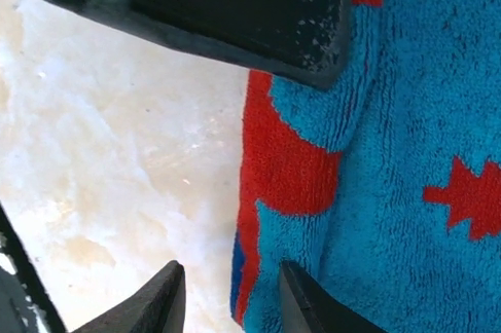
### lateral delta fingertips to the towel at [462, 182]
71mm to the right

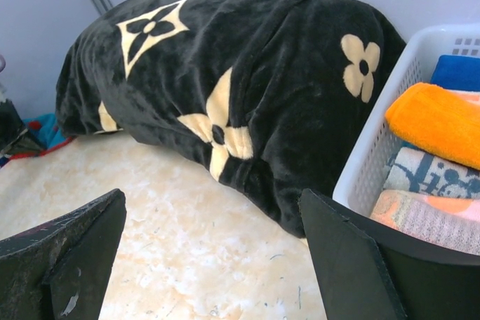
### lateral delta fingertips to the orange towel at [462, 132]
235mm to the right

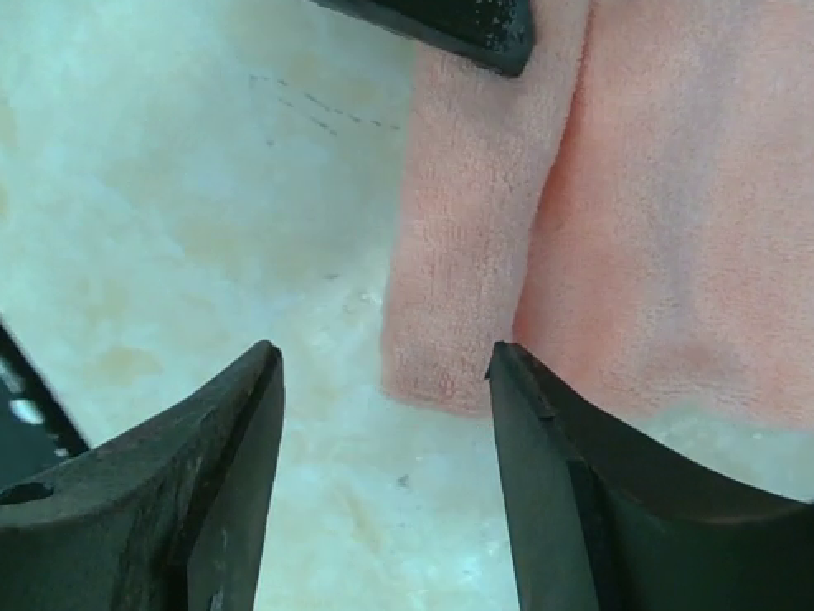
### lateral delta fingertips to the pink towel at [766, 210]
107mm to the right

